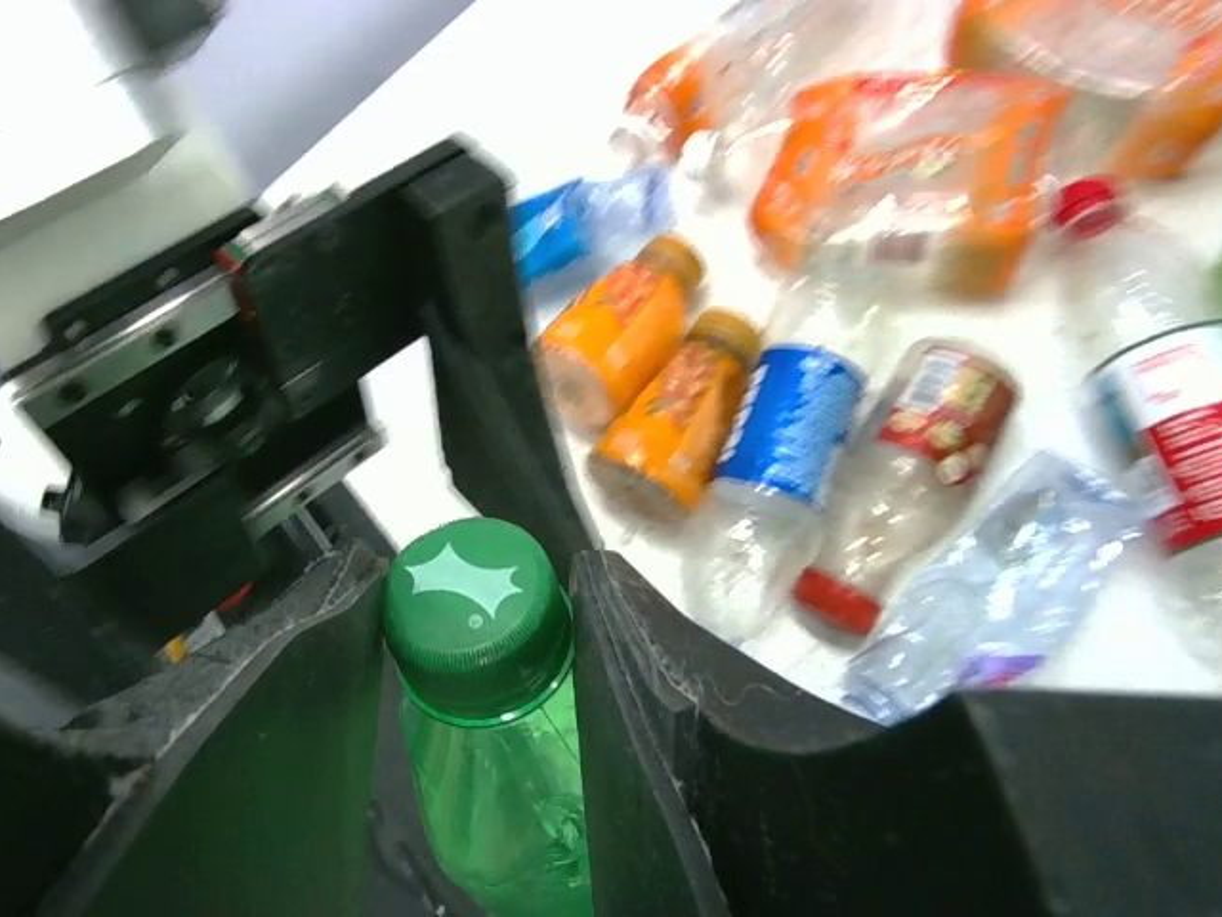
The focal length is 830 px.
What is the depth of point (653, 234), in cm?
50.6
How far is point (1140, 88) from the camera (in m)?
0.41
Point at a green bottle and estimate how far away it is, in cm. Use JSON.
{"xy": [480, 616], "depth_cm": 12.8}
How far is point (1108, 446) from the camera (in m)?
0.41
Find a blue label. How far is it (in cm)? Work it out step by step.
Pixel: (806, 386)
Endpoints: (744, 402), (843, 442)
Size in pixels = sqrt((843 - 744)**2 + (442 - 402)**2) = 107 px
Physical size ~ 5.1 cm
Depth = focal length * physical size / size in pixels = 830 * 5.1 / 107 = 39.6 cm
